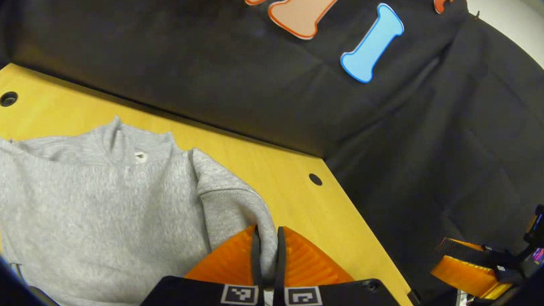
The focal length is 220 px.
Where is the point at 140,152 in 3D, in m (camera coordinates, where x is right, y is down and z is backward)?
(-0.216, 0.003, -0.305)

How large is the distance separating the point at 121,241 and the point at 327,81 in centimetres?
53.6

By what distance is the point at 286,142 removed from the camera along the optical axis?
61.0 centimetres

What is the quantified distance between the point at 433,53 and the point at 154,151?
82.8 centimetres

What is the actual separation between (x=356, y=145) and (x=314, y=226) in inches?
15.59

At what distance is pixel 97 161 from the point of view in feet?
0.777

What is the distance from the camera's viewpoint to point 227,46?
35.7 cm

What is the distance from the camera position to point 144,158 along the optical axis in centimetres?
29.8

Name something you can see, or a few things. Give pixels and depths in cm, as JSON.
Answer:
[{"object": "grey garment", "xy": [99, 214], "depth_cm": 18.3}, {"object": "table", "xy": [274, 174], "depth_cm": 52.1}]

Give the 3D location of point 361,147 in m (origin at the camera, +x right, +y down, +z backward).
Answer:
(0.313, -0.019, -0.703)

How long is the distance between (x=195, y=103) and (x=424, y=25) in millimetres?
687

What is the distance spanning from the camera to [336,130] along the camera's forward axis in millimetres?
634

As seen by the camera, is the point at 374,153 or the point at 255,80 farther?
the point at 374,153

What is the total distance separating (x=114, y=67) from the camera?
311 millimetres

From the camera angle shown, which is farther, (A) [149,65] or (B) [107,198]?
(A) [149,65]

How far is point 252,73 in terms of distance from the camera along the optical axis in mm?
421

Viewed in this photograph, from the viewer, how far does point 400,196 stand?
0.613m

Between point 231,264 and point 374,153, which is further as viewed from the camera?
point 374,153
